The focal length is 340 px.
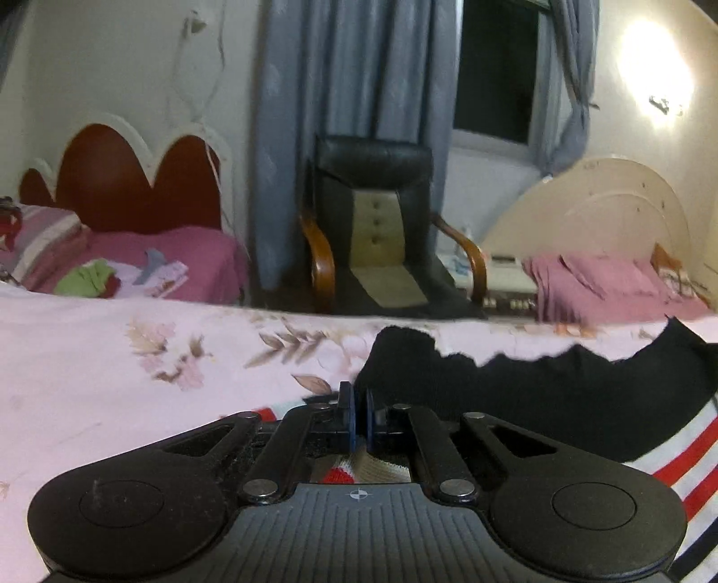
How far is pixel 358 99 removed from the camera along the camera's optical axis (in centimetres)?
112.8

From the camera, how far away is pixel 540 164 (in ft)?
4.532

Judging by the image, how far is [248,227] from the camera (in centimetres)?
139.0

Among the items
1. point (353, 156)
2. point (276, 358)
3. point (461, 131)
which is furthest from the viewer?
point (461, 131)

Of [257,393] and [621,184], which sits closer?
[257,393]

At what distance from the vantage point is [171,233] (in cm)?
127.5

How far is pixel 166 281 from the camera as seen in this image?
0.919 metres

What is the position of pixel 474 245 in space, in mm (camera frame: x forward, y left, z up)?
(1051, -379, 219)

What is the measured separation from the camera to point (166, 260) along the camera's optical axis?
1.074 metres

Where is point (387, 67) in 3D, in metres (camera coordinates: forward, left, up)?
(1.035, -0.107, 0.935)

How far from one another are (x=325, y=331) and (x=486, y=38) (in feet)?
5.418

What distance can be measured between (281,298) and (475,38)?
1.497m

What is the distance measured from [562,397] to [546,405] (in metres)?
0.021

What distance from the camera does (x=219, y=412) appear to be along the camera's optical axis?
19.5 centimetres

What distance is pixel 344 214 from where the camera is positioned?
3.686 ft

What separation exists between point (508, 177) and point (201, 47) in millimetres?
1546

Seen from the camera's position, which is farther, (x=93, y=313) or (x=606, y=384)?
(x=93, y=313)
